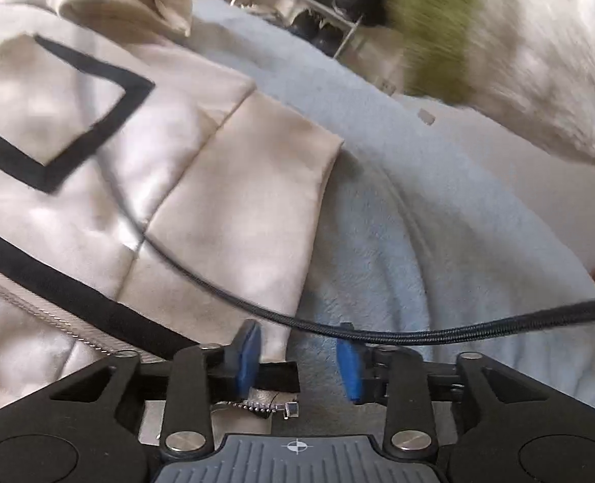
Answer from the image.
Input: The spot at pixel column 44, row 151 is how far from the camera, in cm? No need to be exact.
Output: Approx. 16 cm
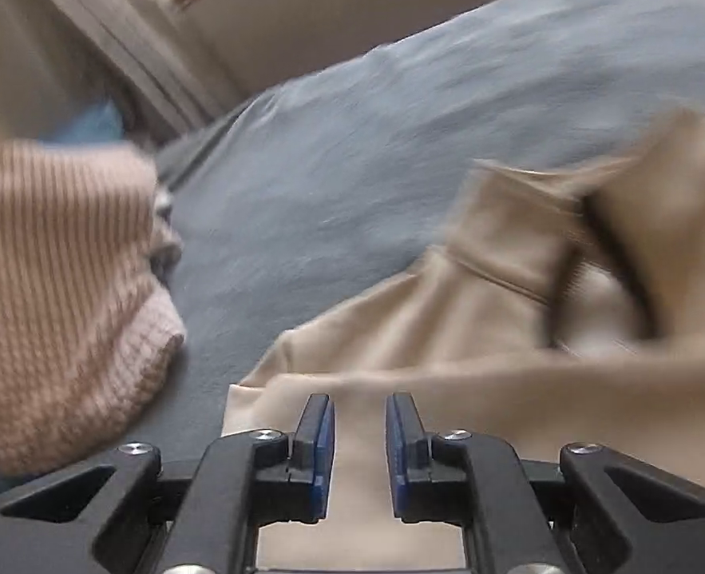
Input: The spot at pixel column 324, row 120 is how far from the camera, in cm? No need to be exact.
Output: Approx. 66 cm
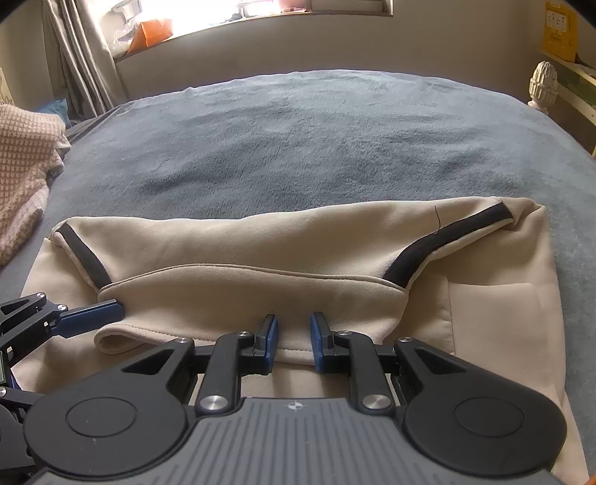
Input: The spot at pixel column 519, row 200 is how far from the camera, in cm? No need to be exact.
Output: Approx. 17 cm
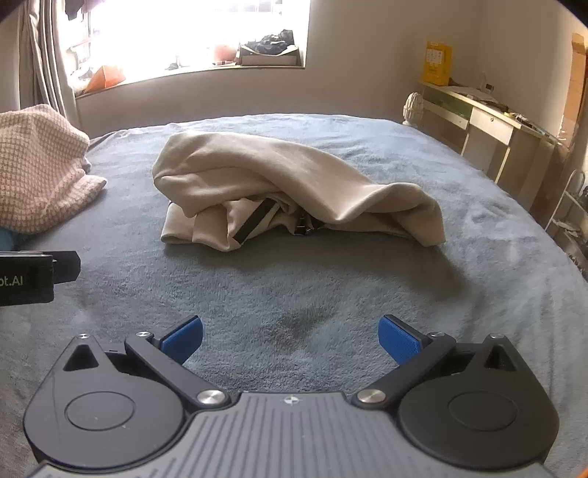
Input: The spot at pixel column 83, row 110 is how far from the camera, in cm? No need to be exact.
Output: Approx. 112 cm
